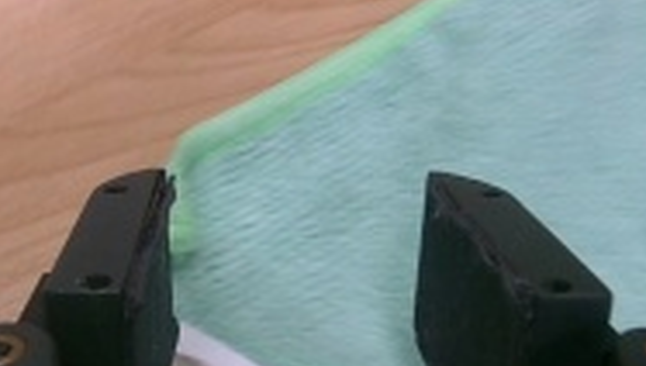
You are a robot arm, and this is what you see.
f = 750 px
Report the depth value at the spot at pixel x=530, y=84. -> Somewhere near 17.1 cm.
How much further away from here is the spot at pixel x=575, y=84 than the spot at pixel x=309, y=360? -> 5.7 cm more distance.
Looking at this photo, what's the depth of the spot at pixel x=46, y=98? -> Depth: 14.7 cm.
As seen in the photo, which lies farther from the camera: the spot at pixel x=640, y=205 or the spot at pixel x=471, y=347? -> My answer is the spot at pixel x=640, y=205.
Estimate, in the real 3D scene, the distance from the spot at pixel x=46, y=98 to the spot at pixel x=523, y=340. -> Just about 10.9 cm.
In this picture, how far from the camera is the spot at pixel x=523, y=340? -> It's 7.5 cm away.
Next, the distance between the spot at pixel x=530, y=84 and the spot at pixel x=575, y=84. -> They're about 1.1 cm apart.
